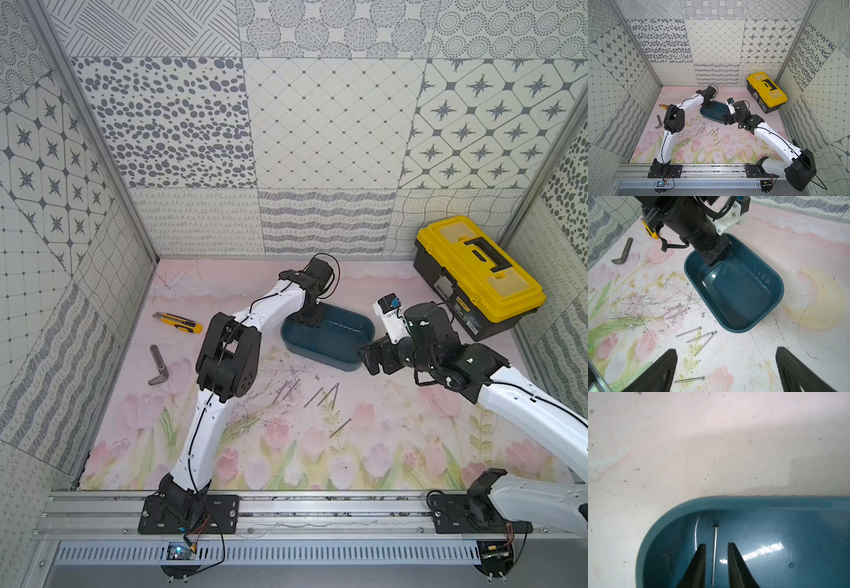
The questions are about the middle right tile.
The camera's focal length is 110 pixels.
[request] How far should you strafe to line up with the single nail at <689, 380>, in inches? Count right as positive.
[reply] -3.3
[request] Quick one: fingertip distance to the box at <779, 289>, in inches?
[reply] 8.0
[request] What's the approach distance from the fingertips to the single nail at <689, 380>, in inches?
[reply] 3.3
